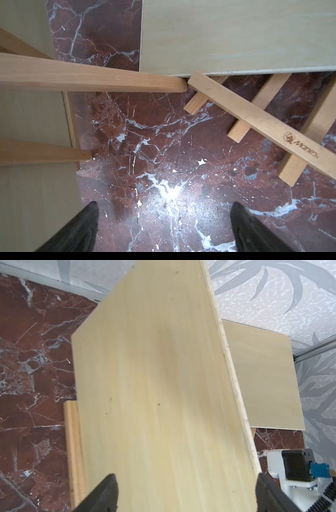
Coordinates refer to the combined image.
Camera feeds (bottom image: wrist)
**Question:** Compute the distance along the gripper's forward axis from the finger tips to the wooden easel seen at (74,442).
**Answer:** Approximately 184 millimetres.

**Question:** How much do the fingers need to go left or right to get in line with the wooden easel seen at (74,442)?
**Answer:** Looks like 200 millimetres left.

